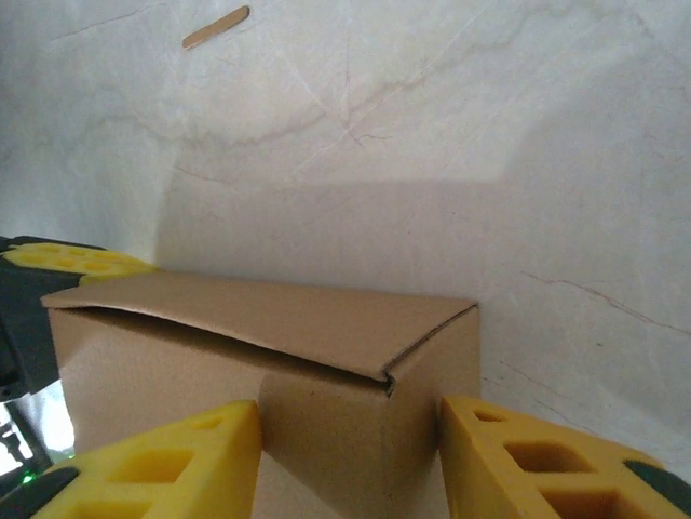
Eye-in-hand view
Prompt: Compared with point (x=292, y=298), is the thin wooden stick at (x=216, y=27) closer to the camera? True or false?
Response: False.

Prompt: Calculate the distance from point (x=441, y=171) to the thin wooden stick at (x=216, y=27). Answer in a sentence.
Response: In the real scene, point (x=441, y=171) and the thin wooden stick at (x=216, y=27) are separated by 10.6 centimeters, point to point.

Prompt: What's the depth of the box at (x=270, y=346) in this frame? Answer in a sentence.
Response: Looking through the camera, the box at (x=270, y=346) is about 9.1 centimeters away.

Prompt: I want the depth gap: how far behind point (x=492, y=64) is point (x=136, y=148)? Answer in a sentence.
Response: In this image, point (x=136, y=148) is behind point (x=492, y=64) by roughly 10.6 centimeters.

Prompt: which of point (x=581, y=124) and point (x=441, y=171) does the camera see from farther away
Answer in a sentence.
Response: From the camera's viewpoint, the farther of point (x=581, y=124) and point (x=441, y=171) is point (x=441, y=171).

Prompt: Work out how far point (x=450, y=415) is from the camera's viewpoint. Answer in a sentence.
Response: The camera is separated from point (x=450, y=415) by 8.0 centimeters.

